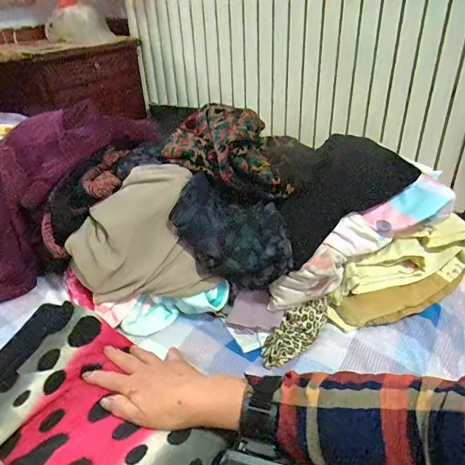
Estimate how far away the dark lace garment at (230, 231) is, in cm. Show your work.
Opposite edges: (169, 214), (292, 266)
True span: about 19.7 cm
Apparent span = sqrt((292 - 169)^2 + (266 - 214)^2) = 134 px
Focal length: about 390 px
Distance = focal length * true span / apparent span = 390 * 19.7 / 134 = 57.3 cm
